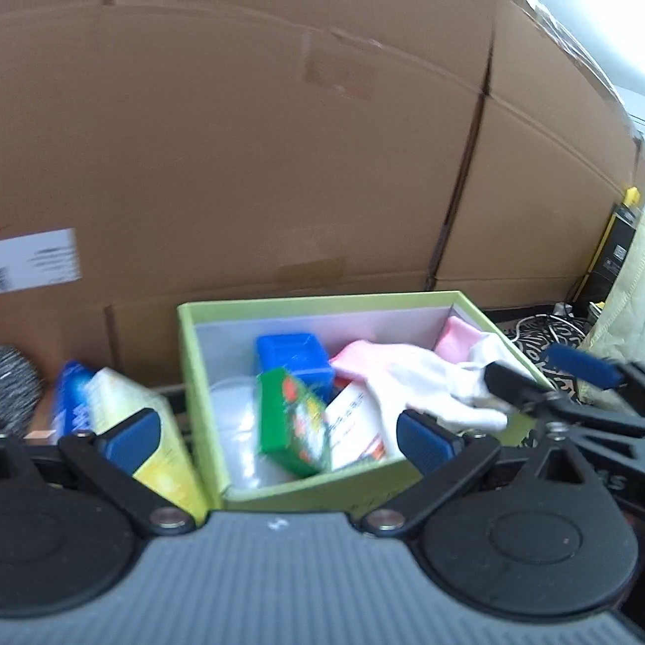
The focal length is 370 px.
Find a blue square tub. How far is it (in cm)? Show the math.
Pixel: (293, 350)
Endpoints: (256, 339), (334, 374)
Size in the image = √((334 − 256)² + (374 − 339)²) = 85 px
True size ≈ 6.9 cm
Distance from the camera = focal length × true size ÷ size in the image = 370 × 6.9 ÷ 85 = 30.0 cm
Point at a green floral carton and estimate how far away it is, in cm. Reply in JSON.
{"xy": [293, 426], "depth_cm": 20.9}
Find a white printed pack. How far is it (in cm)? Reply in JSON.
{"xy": [350, 421], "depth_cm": 25.7}
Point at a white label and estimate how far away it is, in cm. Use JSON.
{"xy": [25, 260], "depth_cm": 21.1}
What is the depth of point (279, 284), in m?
0.32
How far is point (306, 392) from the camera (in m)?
0.24
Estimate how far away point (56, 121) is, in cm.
17.1
